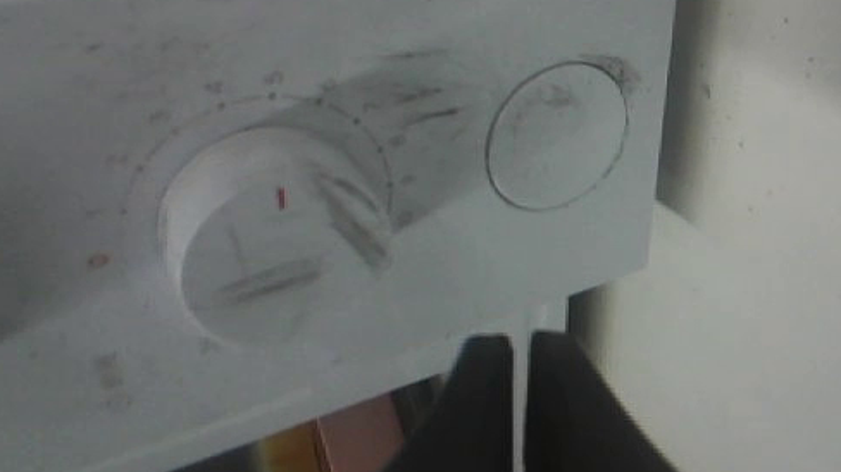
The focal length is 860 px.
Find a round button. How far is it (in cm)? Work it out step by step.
Location: (555, 130)
Edge pixels: (496, 188), (616, 85)
Apparent size = sqrt((616 - 496)^2 + (188 - 85)^2) = 158 px
True size: about 3.4 cm
Depth = focal length * true size / apparent size = 860 * 3.4 / 158 = 18.5 cm
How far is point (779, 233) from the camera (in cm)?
19.8
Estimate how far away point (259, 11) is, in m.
0.139
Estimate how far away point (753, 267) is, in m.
0.209
